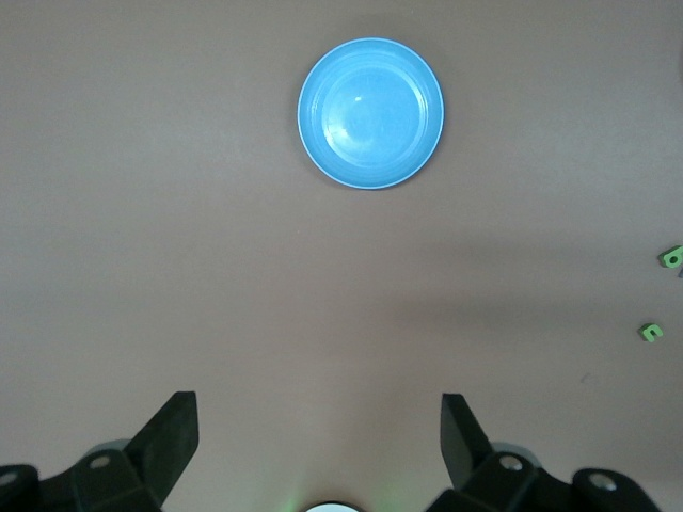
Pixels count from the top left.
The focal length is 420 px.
Could you tell me the width of the blue plate seen at <370, 100>?
1. 457mm
2. 301mm
3. 198mm
3
